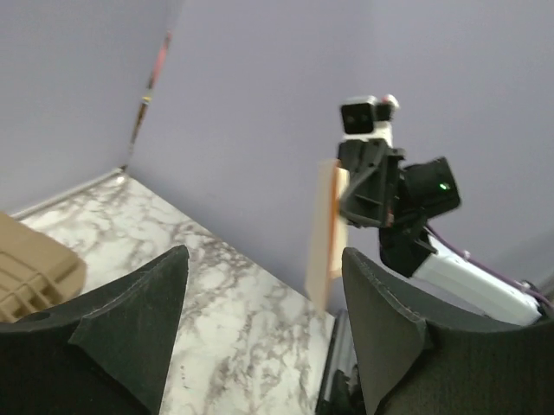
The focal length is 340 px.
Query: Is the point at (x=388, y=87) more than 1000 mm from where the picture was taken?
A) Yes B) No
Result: B
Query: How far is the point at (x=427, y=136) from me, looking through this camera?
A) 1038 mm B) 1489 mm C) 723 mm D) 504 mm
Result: C
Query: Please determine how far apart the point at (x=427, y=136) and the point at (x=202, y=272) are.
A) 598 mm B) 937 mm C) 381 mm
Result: A
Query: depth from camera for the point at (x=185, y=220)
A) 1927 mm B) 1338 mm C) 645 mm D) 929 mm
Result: D
